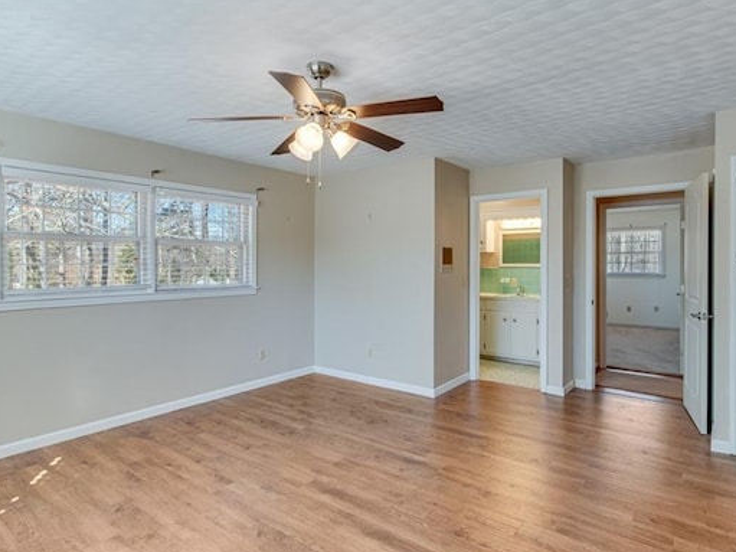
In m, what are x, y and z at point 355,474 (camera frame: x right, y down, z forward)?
(-0.08, 1.31, 2.91)

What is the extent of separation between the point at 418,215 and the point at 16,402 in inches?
148

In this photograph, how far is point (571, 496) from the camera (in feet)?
8.49

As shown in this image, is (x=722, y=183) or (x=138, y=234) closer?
(x=722, y=183)

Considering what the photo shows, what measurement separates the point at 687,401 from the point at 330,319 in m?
3.77

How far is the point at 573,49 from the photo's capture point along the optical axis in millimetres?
2282

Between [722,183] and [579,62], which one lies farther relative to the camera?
[722,183]

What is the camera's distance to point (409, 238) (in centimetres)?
478

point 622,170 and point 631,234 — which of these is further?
point 631,234

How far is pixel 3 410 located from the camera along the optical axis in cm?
325

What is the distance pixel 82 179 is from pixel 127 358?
5.04 feet

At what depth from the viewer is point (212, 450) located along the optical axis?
332 centimetres

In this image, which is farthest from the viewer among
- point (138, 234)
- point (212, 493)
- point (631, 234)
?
point (631, 234)

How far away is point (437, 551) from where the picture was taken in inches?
83.2

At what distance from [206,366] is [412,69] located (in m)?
3.46

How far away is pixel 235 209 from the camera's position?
15.8ft

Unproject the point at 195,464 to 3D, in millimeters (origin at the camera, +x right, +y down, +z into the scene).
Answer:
(-1193, 1306, 3080)

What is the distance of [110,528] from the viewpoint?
7.69ft

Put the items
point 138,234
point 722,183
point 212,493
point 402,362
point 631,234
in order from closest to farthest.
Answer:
1. point 212,493
2. point 722,183
3. point 138,234
4. point 402,362
5. point 631,234

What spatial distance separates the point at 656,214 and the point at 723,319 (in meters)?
6.75

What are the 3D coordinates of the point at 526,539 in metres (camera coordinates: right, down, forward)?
(0.79, 1.32, 2.19)

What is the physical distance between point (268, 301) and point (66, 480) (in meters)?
2.61

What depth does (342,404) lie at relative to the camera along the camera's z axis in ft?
14.4
